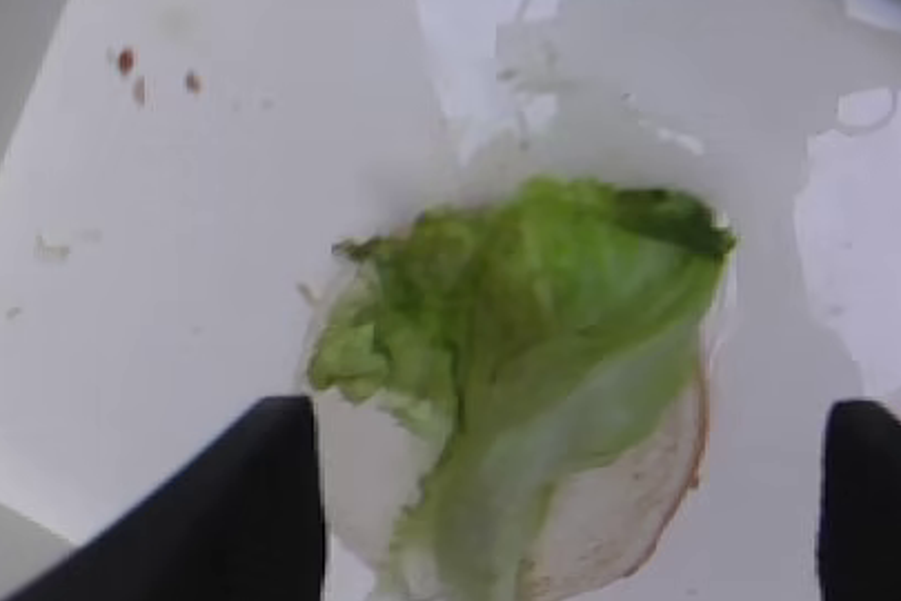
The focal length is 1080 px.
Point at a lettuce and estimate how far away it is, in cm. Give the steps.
Position in the image: (526, 328)
Endpoints: (436, 585), (556, 182)
Size in pixels = √((556 − 436)² + (585 − 182)²) = 420 px
Real size ≈ 9.2 cm
Distance from the camera = focal length × real size ÷ size in pixels = 1080 × 9.2 ÷ 420 = 23.7 cm
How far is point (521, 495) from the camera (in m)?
0.217
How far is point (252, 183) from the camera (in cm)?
24.6
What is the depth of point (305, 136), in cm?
24.1
